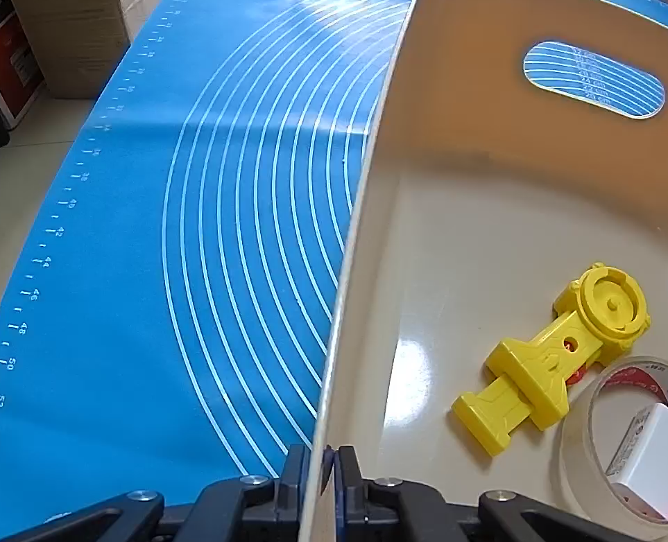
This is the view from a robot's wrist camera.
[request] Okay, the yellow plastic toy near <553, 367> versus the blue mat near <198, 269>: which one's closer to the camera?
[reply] The yellow plastic toy
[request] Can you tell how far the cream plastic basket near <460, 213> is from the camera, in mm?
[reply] Approximately 276mm
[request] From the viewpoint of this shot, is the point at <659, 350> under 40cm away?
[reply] Yes
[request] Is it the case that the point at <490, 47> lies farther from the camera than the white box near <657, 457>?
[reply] Yes
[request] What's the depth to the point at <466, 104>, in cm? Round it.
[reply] Approximately 26cm
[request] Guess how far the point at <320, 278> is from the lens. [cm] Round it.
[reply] Approximately 26cm
